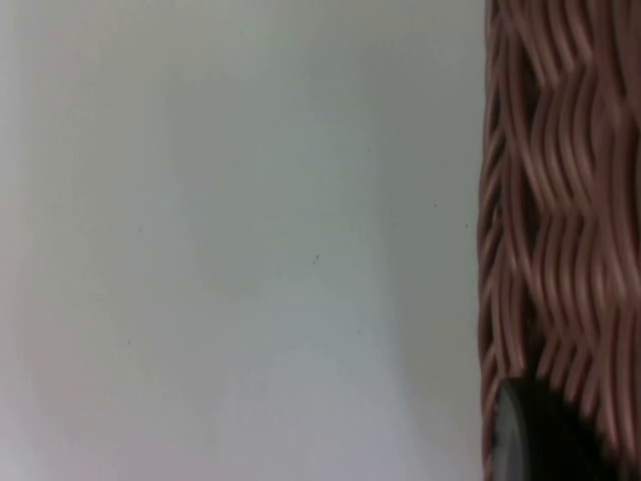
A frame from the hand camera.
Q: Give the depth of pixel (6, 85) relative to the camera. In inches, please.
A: 8 inches
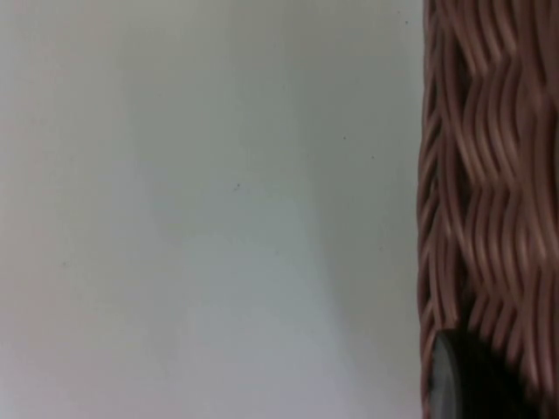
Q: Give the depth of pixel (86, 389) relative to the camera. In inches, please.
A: 9 inches
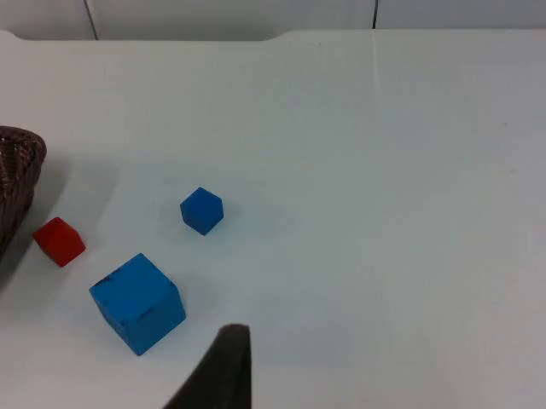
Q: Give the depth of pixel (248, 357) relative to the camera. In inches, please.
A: 4 inches
